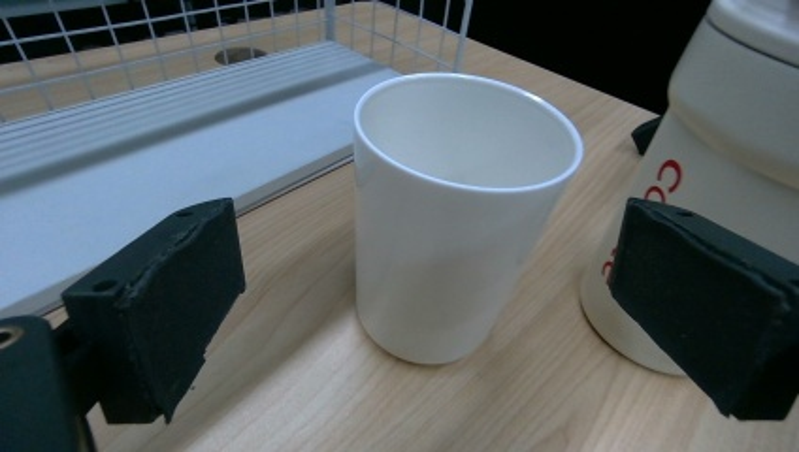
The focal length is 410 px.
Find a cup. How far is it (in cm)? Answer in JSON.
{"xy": [468, 149], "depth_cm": 17.3}
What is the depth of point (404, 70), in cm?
40.5
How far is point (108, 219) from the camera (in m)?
0.202
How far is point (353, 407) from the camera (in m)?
0.164
